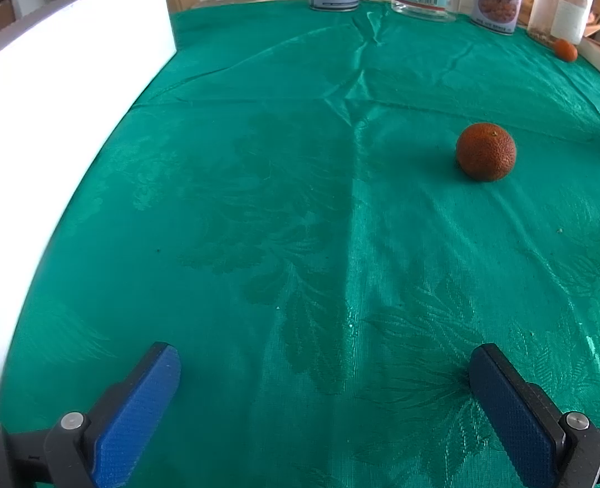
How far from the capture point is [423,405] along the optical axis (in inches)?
3.82

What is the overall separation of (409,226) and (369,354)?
2.31 inches

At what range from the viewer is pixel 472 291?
120mm

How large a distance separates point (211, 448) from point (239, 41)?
0.316m

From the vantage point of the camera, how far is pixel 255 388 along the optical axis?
4.12 inches

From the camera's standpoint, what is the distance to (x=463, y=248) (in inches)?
5.18

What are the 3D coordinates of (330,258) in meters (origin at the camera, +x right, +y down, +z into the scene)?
(0.012, 0.006, 0.133)

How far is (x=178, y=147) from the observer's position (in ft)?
0.597

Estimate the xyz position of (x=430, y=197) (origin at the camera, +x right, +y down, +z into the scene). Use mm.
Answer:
(60, -22, 149)

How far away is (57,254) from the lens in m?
0.143

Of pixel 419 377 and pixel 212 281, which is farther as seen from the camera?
pixel 212 281

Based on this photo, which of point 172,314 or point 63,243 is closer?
point 172,314

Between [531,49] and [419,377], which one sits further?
[531,49]

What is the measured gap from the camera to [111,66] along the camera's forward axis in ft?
0.610

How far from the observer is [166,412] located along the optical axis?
10.0cm

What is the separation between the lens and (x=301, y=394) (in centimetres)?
10.3

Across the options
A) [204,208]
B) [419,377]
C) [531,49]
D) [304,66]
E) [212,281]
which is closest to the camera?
[419,377]

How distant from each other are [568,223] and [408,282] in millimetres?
100

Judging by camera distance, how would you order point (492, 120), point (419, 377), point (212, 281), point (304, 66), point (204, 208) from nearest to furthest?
point (419, 377), point (212, 281), point (204, 208), point (492, 120), point (304, 66)

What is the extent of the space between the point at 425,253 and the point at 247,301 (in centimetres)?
7.2

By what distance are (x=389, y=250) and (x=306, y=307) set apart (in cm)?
4.1

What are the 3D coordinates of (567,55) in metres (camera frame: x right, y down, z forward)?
(0.316, -0.230, 0.270)

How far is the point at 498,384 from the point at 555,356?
0.154 feet
